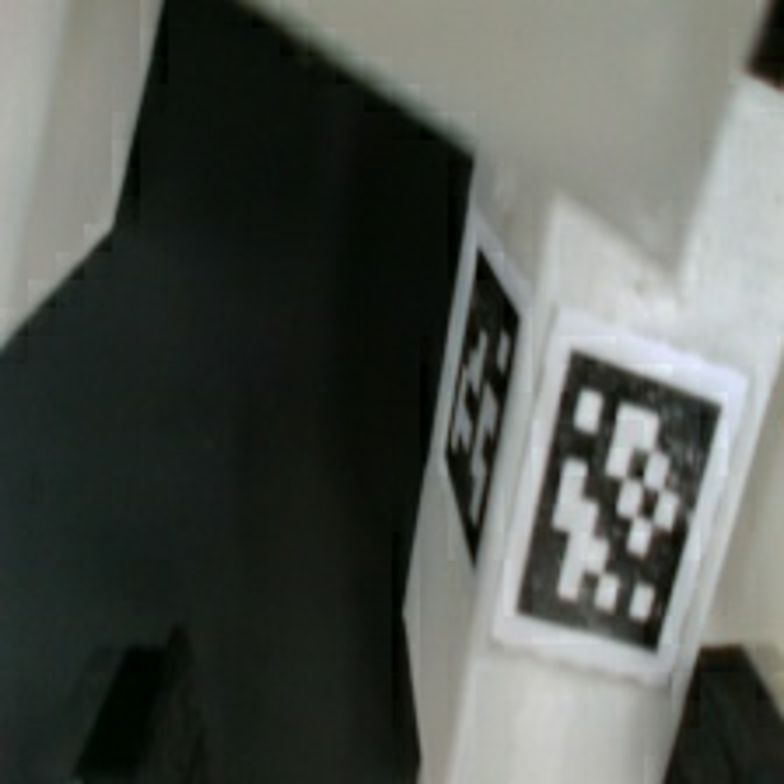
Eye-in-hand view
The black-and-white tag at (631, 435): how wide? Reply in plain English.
Around 2.3 cm across.
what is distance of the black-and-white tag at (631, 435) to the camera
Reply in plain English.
Its depth is about 6.5 cm.
